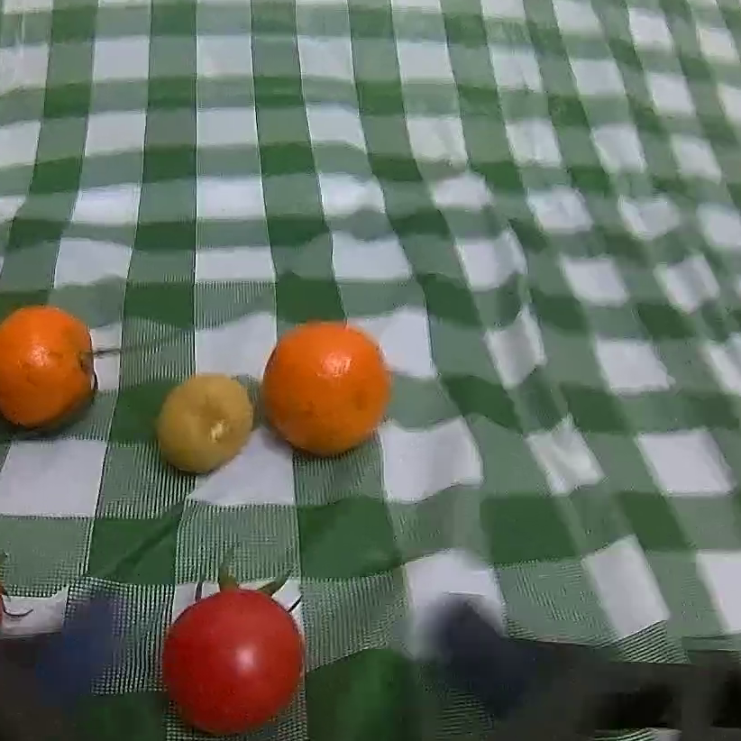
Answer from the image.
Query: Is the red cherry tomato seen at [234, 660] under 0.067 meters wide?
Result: yes
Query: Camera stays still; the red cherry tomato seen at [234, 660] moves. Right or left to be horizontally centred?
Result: right
